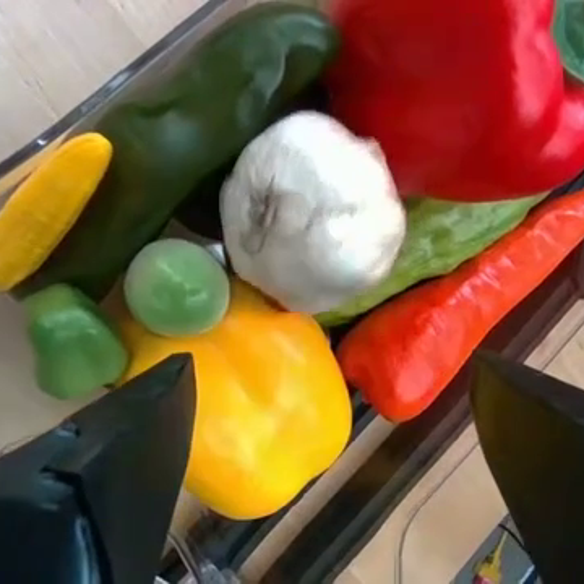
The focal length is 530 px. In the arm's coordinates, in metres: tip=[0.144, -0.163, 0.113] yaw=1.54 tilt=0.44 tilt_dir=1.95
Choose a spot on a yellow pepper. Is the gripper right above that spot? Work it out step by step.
Yellow pepper: at (244, 404)
Spot straight below the gripper: (233, 322)
Offset right in the image ≈ 0.001 m
Offset up in the image ≈ -0.024 m
Image right, in the arm's axes = (cos(yaw), sin(yaw)) = (cos(1.54), sin(1.54)) = (0.031, 1.000)
Image up, in the arm's axes = (-sin(yaw), cos(yaw)) = (-1.000, 0.031)
Move = offset right * image right + offset up * image up = 0.001 * (0.031, 1.000) + (-0.024) * (-1.000, 0.031) = (0.024, 0.000) m
New position = tip + move = (0.144, -0.163) + (0.024, 0.000) = (0.168, -0.163) m
Distance to move = sqrt(0.024^2 + 0.000^2) = 0.024 m
Lined up (within 0.02 m)? 0.024 >= 0.02, so no
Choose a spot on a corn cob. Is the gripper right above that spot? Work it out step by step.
Corn cob: at (44, 211)
Spot straight below the gripper: (233, 322)
Offset right in the image ≈ -0.051 m
Offset up in the image ≈ 0.034 m
Image right, in the arm's axes = (cos(yaw), sin(yaw)) = (cos(1.54), sin(1.54)) = (0.031, 1.000)
Image up, in the arm's axes = (-sin(yaw), cos(yaw)) = (-1.000, 0.031)
Move = offset right * image right + offset up * image up = -0.051 * (0.031, 1.000) + 0.034 * (-1.000, 0.031) = (-0.036, -0.050) m
New position = tip + move = (0.144, -0.163) + (-0.036, -0.050) = (0.108, -0.213) m
Distance to move = sqrt((-0.036)^2 + (-0.050)^2) = 0.062 m
Lined up (within 0.02 m)? 0.062 >= 0.02, so no
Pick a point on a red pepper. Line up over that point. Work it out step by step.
Red pepper: at (471, 81)
Spot straight below the gripper: (233, 322)
Offset right in the image ≈ 0.039 m
Offset up in the image ≈ 0.064 m
Image right, in the arm's axes = (cos(yaw), sin(yaw)) = (cos(1.54), sin(1.54)) = (0.031, 1.000)
Image up, in the arm's axes = (-sin(yaw), cos(yaw)) = (-1.000, 0.031)
Move = offset right * image right + offset up * image up = 0.039 * (0.031, 1.000) + 0.064 * (-1.000, 0.031) = (-0.063, 0.041) m
New position = tip + move = (0.144, -0.163) + (-0.063, 0.041) = (0.081, -0.122) m
Distance to move = sqrt((-0.063)^2 + 0.041^2) = 0.075 m
Already lined up (within 0.02 m)? 0.075 >= 0.02, so no
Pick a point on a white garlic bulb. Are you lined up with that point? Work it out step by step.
White garlic bulb: at (310, 211)
Spot straight below the gripper: (233, 322)
Offset right in the image ≈ 0.007 m
Offset up in the image ≈ 0.035 m
Image right, in the arm's axes = (cos(yaw), sin(yaw)) = (cos(1.54), sin(1.54)) = (0.031, 1.000)
Image up, in the arm's axes = (-sin(yaw), cos(yaw)) = (-1.000, 0.031)
Move = offset right * image right + offset up * image up = 0.007 * (0.031, 1.000) + 0.035 * (-1.000, 0.031) = (-0.035, 0.008) m
New position = tip + move = (0.144, -0.163) + (-0.035, 0.008) = (0.109, -0.155) m
Distance to move = sqrt((-0.035)^2 + 0.008^2) = 0.036 m
Lined up (within 0.02 m)? 0.036 >= 0.02, so no
